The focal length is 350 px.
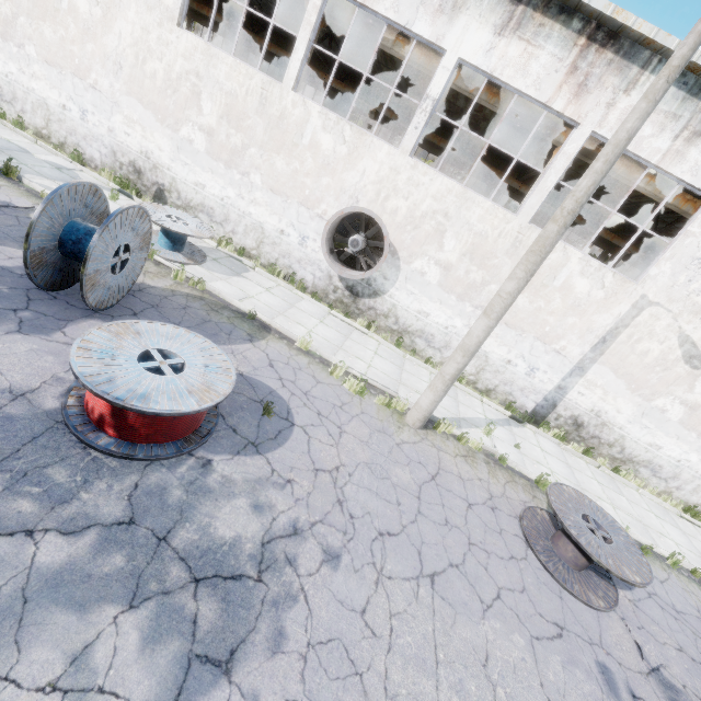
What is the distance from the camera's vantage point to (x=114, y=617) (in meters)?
3.25

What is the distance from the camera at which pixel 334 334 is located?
35.6ft

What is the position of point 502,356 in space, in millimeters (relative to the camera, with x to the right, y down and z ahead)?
(5184, 206, 11977)

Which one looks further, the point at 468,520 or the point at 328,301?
the point at 328,301

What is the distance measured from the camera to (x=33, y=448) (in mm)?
4117

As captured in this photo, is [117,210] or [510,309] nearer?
[117,210]

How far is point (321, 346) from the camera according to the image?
384 inches

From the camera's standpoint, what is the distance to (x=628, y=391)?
1144cm

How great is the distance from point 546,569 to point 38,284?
10324mm

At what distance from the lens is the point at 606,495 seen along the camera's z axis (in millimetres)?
10398

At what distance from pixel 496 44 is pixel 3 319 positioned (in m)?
12.5

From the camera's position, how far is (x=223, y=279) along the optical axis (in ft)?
34.1

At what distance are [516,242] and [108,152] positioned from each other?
14.4m

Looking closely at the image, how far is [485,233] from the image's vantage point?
10.8 m

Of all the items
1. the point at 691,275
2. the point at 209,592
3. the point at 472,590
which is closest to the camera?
the point at 209,592

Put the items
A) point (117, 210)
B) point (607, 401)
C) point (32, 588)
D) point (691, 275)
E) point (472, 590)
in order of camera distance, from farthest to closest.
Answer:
1. point (607, 401)
2. point (691, 275)
3. point (117, 210)
4. point (472, 590)
5. point (32, 588)

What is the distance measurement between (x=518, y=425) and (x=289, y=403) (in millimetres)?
8425

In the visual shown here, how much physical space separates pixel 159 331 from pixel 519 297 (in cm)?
1025

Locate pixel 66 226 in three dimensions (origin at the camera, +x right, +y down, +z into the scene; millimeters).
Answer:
(-4862, -2127, 5996)

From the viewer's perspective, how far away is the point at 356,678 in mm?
3730

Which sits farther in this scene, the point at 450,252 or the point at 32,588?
the point at 450,252

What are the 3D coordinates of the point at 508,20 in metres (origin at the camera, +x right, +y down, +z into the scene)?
(4.06, -8.48, 9.00)

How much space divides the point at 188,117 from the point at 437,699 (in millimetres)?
15297
